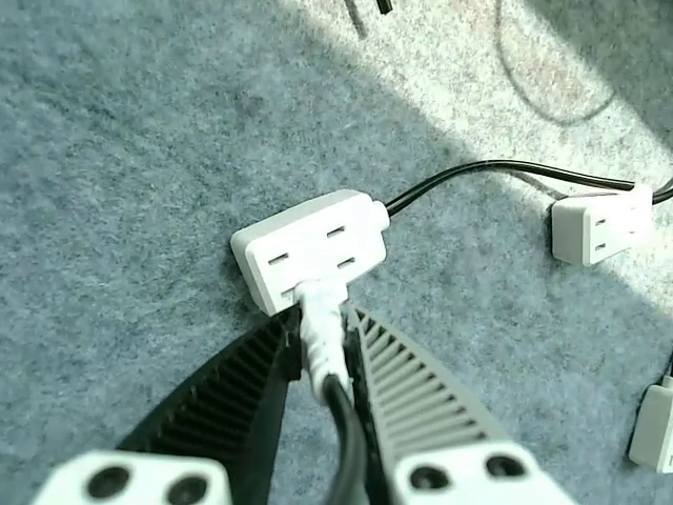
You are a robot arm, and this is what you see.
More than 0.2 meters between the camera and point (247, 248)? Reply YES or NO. NO
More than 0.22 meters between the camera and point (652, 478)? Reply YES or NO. YES
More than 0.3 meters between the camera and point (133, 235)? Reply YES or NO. NO
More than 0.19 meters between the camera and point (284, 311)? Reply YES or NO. NO
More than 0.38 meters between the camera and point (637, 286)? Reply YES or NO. NO
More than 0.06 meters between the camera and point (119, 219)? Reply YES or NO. YES
